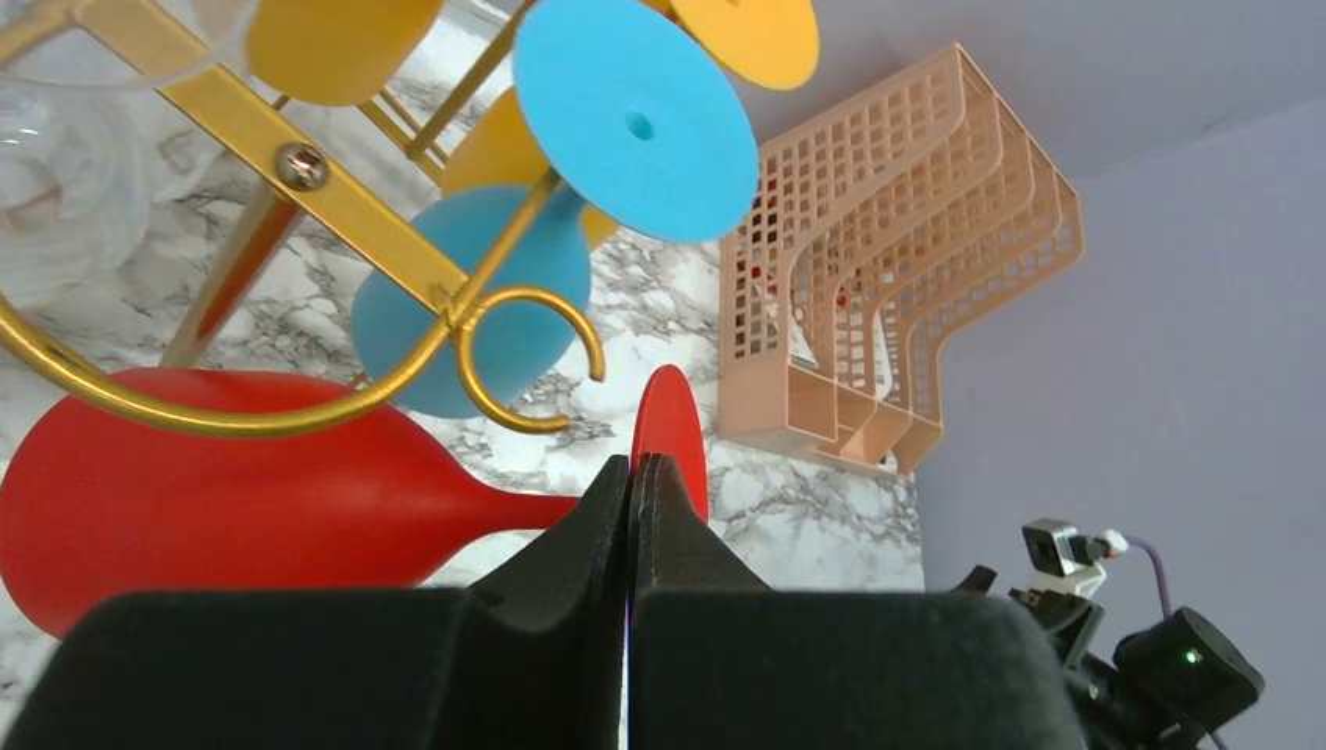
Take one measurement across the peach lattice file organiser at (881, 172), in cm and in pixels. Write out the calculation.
Actual size ≈ 40.9 cm
Opposite edges: (743, 441), (970, 62)
Size in the image = √((970 − 743)² + (441 − 62)²) = 442 px
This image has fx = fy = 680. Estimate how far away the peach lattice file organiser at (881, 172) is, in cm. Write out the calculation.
Depth = focal length × actual size ÷ size in the image = 680 × 40.9 ÷ 442 = 62.9 cm
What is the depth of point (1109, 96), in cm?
72.4
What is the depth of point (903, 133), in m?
0.61
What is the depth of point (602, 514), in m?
0.10
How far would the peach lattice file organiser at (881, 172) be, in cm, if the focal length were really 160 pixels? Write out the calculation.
Depth = focal length × actual size ÷ size in the image = 160 × 40.9 ÷ 442 = 14.8 cm
